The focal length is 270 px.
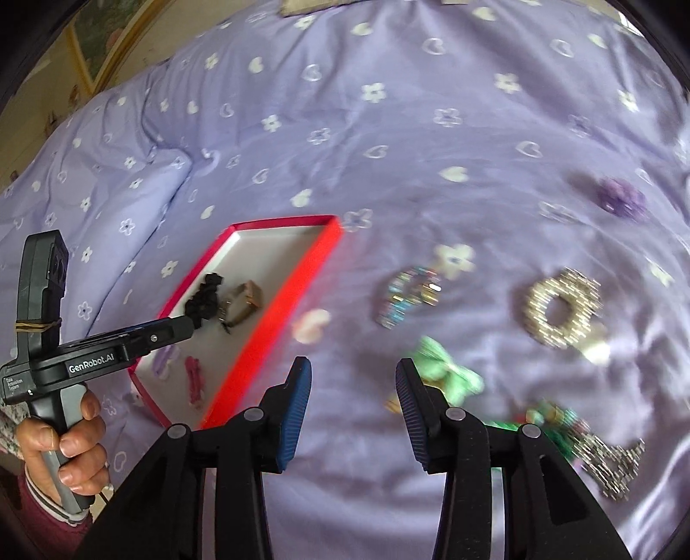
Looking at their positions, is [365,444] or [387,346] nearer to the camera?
[365,444]

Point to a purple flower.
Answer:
(621, 198)

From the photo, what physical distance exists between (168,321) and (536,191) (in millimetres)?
398

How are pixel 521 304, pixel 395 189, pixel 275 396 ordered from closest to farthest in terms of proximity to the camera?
pixel 275 396 < pixel 521 304 < pixel 395 189

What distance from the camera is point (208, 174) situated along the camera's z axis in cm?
58.3

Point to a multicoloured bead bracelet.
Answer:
(408, 295)

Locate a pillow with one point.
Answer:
[108, 172]

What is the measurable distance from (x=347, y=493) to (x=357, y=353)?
0.108 meters

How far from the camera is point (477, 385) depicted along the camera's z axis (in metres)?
0.142

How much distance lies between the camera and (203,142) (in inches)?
22.10

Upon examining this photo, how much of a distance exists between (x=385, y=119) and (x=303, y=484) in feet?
1.711

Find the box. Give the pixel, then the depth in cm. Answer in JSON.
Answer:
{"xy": [302, 276], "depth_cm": 26.3}

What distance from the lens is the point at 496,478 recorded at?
0.112 m

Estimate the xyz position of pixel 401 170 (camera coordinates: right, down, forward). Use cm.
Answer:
(7.4, -17.8, 34.4)

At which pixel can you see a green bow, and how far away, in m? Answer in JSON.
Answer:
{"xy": [449, 373], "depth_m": 0.143}

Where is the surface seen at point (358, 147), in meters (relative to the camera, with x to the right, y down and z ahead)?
(0.014, -0.256, 0.411)

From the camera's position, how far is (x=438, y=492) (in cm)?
11.8

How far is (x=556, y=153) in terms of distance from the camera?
0.266m

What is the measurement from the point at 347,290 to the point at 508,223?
0.596 feet

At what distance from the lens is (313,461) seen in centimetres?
15.4

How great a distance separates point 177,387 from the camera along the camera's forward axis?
0.802 ft
